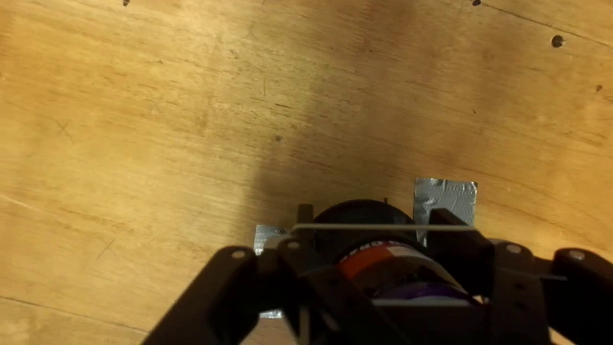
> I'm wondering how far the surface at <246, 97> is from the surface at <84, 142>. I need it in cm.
Roughly 12.0 centimeters
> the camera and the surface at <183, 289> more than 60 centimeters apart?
No
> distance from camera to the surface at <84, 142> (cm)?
Roughly 25.1 centimeters
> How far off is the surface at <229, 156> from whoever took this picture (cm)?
Roughly 25.7 centimeters
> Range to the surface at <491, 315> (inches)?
Roughly 3.2 inches
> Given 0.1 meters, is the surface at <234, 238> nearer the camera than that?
No
